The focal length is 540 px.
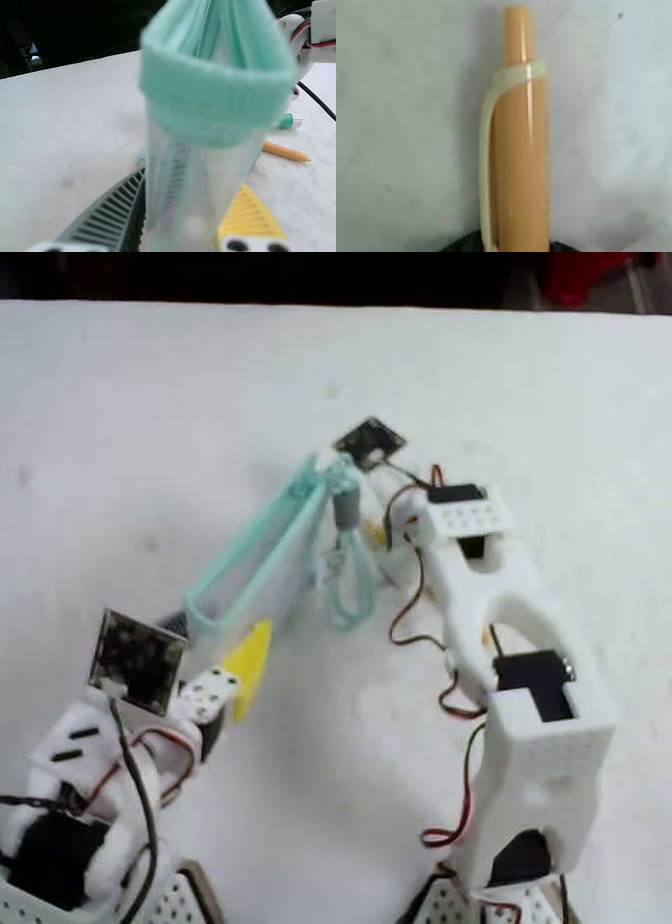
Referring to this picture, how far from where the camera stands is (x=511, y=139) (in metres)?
0.119

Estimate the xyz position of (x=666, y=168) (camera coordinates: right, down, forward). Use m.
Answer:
(0.038, 0.010, 0.126)

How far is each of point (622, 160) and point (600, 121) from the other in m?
0.011

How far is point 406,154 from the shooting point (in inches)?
4.79

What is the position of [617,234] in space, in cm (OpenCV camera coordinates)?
(2.7, 2.6, 12.8)

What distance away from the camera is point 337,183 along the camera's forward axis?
12.2cm

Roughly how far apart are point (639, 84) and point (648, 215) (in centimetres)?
3.1

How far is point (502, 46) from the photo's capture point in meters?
0.120

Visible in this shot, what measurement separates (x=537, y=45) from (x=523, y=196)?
0.110 ft

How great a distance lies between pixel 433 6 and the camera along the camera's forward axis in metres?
0.118

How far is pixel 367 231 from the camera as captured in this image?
0.124 metres

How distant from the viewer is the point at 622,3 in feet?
0.392

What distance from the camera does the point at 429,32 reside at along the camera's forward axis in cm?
11.8

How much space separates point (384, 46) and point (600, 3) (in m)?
0.047

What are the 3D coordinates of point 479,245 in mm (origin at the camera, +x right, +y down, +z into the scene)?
(-6, 27, 121)

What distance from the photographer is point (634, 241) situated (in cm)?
12.8
